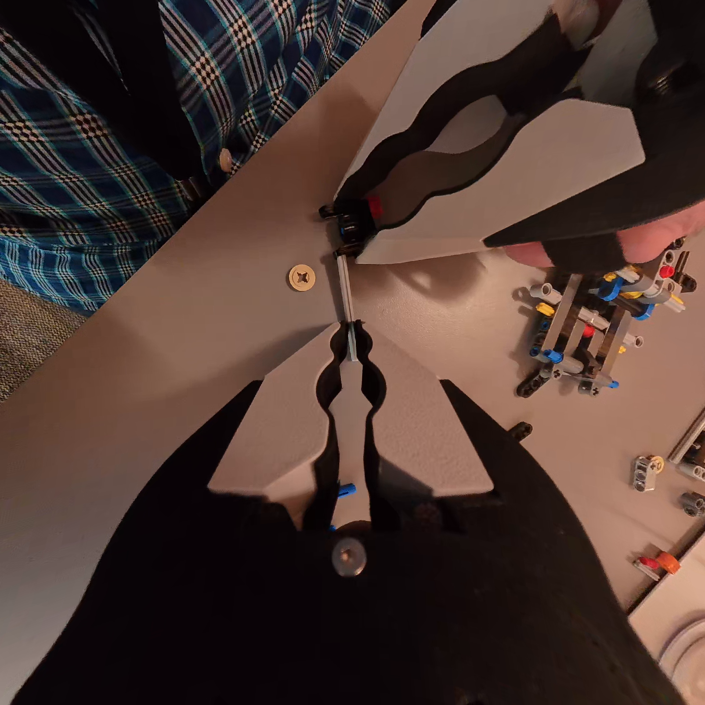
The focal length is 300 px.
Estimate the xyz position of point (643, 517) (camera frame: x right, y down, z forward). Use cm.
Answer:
(20.9, 11.9, 21.2)

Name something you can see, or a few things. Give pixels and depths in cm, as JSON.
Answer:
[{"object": "table", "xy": [191, 343], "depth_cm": 14.6}, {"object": "thin light-grey axle", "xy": [346, 290], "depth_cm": 15.2}]

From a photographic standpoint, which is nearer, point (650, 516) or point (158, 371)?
point (158, 371)

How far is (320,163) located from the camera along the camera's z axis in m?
0.149

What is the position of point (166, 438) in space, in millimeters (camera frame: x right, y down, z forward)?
(-93, 43, 147)

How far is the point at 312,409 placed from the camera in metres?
0.083

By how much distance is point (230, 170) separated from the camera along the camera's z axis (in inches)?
6.19

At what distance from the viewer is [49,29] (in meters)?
0.082

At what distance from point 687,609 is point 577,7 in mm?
377

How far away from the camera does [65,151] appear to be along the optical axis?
114mm

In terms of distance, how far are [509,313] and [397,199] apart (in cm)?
9.3

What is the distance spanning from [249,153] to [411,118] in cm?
9.8

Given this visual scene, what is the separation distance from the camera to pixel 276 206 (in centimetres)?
14.7

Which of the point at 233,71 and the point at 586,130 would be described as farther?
the point at 233,71

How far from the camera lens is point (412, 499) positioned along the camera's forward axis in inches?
2.65

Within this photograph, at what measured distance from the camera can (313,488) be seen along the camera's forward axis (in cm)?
7.0

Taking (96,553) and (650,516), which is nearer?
(96,553)
